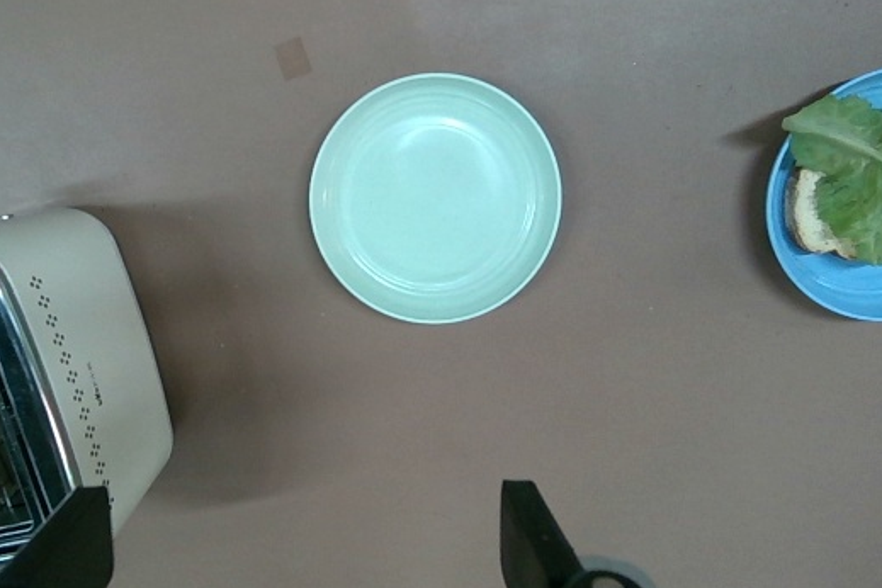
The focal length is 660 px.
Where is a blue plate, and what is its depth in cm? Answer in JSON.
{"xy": [853, 291], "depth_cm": 52.8}
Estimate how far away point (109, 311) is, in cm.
49.9
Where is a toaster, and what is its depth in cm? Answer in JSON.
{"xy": [9, 318], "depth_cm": 39.2}
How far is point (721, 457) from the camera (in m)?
0.570
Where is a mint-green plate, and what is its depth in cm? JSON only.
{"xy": [435, 189], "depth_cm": 53.7}
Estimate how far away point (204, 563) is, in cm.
61.3
